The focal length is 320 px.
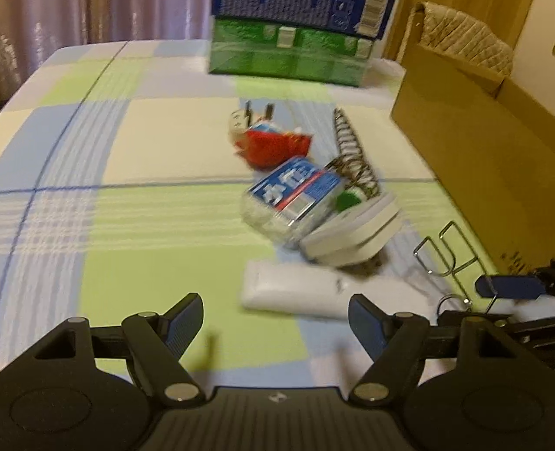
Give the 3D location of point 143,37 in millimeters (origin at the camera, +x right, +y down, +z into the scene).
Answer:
(-593, -828, 1166)

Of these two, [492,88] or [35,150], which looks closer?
[35,150]

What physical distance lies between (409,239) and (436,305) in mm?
73

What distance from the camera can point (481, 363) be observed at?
0.205 feet

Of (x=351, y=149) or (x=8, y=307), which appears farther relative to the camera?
(x=351, y=149)

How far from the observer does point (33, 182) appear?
9.91 inches

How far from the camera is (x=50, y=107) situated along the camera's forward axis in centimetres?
33.9

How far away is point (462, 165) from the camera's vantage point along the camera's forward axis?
0.322 m

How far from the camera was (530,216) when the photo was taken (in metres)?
0.232

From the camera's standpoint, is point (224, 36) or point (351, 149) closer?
point (351, 149)

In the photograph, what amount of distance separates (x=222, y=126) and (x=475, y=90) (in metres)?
0.291

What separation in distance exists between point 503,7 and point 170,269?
1.075 meters

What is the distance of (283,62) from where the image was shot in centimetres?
46.3

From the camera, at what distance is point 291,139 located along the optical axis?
0.996 feet

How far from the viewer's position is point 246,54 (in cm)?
44.2

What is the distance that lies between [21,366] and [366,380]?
8.3 centimetres

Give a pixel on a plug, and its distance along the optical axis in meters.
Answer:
(238, 123), 0.335 meters

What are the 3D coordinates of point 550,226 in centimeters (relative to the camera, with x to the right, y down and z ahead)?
(23.8, 0.2, 20.9)
